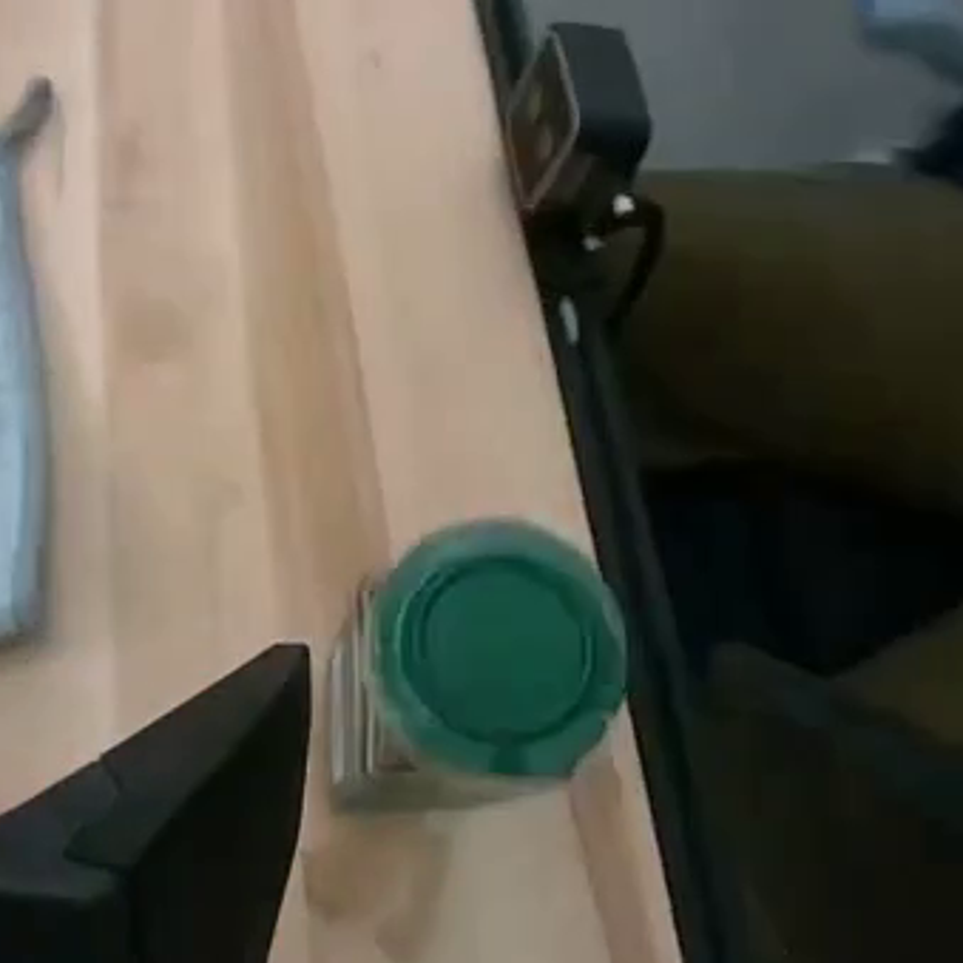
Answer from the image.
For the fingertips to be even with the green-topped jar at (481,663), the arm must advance 4.0 cm.
